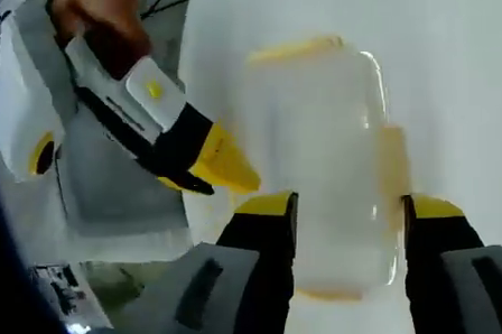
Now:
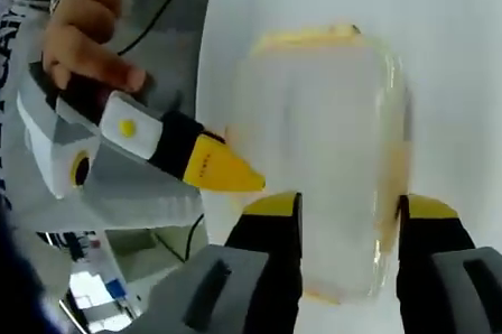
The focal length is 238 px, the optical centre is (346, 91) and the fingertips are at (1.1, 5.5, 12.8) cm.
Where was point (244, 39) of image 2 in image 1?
[225, 57]
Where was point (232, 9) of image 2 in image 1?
[210, 29]
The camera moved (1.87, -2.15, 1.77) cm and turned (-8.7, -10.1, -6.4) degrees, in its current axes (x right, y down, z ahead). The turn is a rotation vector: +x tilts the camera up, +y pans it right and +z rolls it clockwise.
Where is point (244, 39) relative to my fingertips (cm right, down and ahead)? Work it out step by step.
Same point in image 1: (225, 57)
Lens distortion: too large to triangulate
Depth by eye ≈ 24.6 cm
Right of the camera ≈ -11.5 cm
Down from the camera ≈ -5.8 cm
Offset = (right, down, depth) − fingertips = (-11.5, -5.8, 24.6) − (1.1, 5.5, 12.8) = (-12.6, -11.3, 11.8) cm
If I closed now, would that point be between the fingertips? no
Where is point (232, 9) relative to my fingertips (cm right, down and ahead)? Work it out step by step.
Same point in image 1: (210, 29)
Lens distortion: too large to triangulate
Depth by eye ≈ 25.9 cm
Right of the camera ≈ -14.2 cm
Down from the camera ≈ -10.2 cm
Offset = (right, down, depth) − fingertips = (-14.2, -10.2, 25.9) − (1.1, 5.5, 12.8) = (-15.3, -15.7, 13.1) cm
If I closed now, would that point be between the fingertips? no
